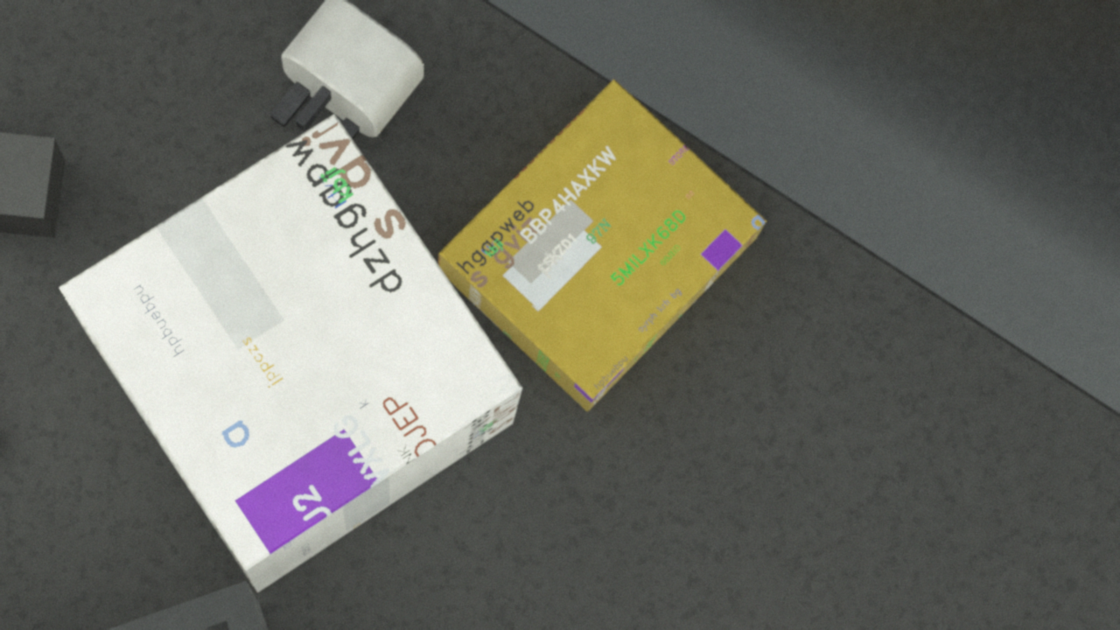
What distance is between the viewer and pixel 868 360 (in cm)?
89.4

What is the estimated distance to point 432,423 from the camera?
0.807 meters

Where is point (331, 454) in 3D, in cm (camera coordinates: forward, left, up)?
(80.2, 7.3, -4.5)

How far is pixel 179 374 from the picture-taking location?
80.5cm

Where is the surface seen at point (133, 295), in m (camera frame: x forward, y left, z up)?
(0.809, 0.138, 0.006)

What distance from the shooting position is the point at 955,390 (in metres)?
0.893

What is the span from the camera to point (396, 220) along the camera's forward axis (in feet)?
2.690

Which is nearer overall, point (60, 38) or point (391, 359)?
point (391, 359)

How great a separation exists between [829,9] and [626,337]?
0.131 metres

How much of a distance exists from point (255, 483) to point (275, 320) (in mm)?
53

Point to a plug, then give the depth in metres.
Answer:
(347, 71), 0.870 metres

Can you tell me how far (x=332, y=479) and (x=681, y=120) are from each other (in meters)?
0.290

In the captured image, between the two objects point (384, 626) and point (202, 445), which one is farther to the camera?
point (384, 626)

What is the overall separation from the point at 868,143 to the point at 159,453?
28.1 centimetres

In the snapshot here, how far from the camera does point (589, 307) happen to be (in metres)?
0.864

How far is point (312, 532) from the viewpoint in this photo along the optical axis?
2.661ft

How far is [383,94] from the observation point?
2.860 feet
